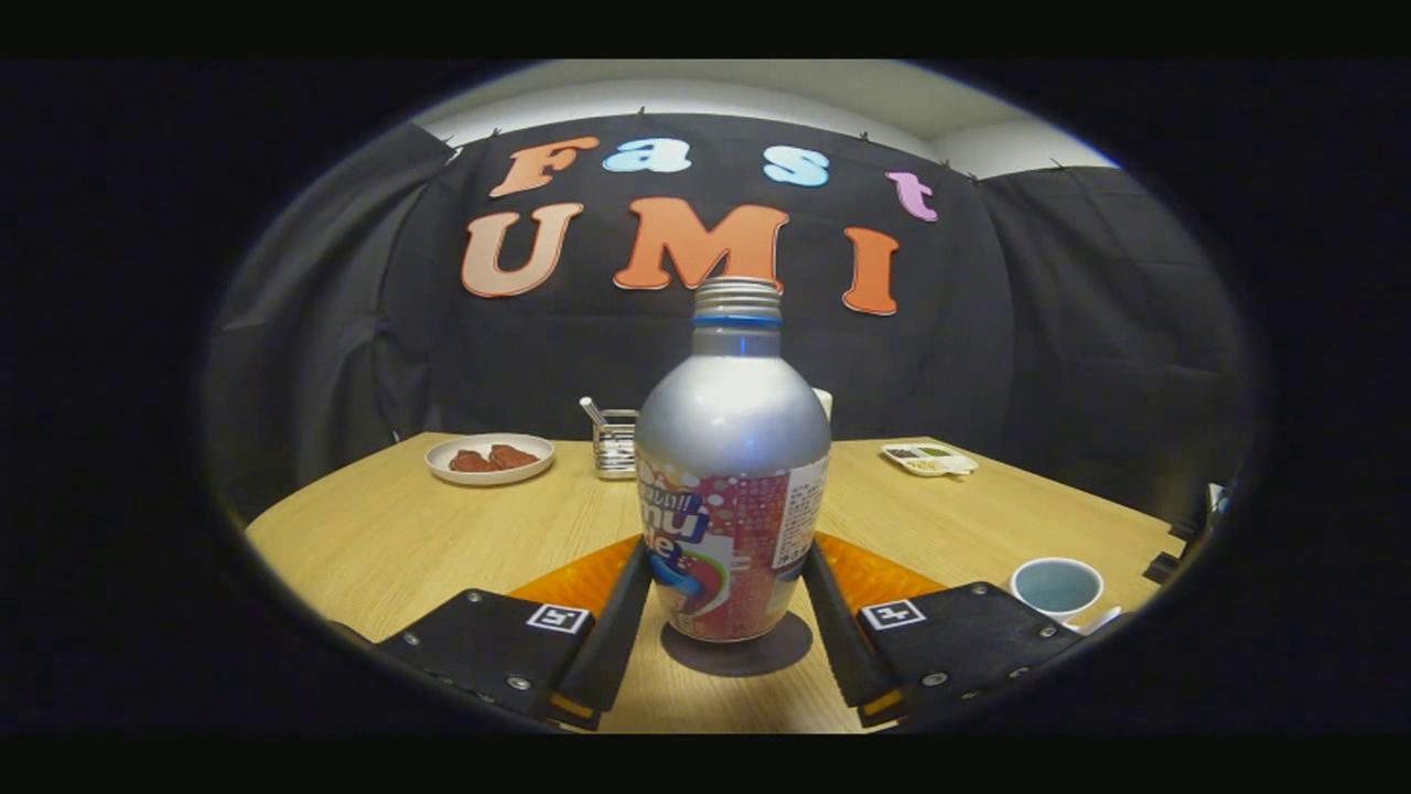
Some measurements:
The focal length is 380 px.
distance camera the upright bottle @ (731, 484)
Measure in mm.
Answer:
96 mm
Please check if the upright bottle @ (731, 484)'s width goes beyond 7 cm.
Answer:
no
